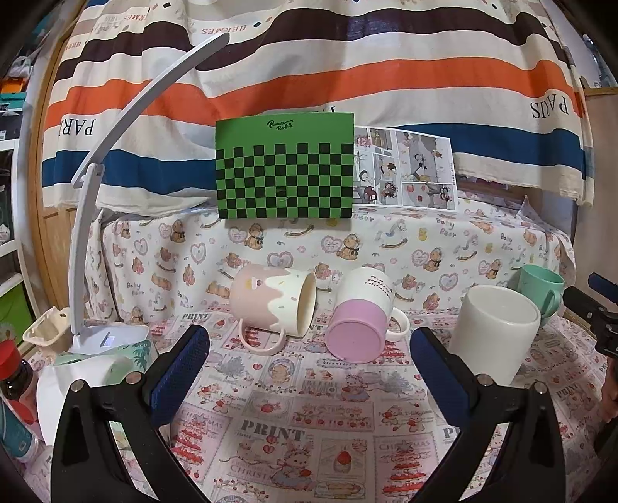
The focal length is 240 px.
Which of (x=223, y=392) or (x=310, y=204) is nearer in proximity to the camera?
(x=223, y=392)

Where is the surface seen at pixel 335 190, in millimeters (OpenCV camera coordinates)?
(32, -82, 277)

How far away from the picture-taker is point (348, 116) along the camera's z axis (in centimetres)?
24.1

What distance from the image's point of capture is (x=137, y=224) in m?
0.332

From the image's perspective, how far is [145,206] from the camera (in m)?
0.315

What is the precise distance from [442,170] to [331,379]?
0.410 m

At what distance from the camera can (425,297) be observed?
34.1 cm

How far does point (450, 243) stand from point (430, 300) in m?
0.096

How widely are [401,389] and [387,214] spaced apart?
23.1cm

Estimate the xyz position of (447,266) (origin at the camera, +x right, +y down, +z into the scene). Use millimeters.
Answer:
(216, 12, 322)

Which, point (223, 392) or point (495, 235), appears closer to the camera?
point (223, 392)

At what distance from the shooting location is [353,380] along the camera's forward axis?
218mm

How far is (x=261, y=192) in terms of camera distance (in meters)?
0.282

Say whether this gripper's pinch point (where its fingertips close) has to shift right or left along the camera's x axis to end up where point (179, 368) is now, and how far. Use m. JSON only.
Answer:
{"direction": "left", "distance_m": 0.049}

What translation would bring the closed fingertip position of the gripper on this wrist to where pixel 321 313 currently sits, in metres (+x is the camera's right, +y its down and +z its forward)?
(0.020, 0.046, 0.212)

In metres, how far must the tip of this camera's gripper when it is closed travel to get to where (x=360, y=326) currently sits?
0.110

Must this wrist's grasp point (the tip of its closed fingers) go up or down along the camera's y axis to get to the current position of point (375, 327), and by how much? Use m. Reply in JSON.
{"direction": "down", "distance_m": 0.032}

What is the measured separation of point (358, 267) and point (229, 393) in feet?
0.763

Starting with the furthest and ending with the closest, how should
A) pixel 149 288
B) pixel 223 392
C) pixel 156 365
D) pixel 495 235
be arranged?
pixel 149 288, pixel 495 235, pixel 223 392, pixel 156 365

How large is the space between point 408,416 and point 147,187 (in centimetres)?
47.1

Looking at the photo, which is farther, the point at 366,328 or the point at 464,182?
the point at 464,182

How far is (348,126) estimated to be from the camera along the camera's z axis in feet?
0.808

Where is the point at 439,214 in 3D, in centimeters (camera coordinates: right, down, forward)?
(21.4, -7.1, 34.0)

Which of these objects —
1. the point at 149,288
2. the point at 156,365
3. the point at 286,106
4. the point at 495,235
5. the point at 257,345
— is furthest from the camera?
the point at 149,288

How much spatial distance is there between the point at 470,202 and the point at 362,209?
0.257 meters

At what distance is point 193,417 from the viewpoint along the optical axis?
16.1cm

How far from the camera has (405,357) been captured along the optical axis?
247 mm
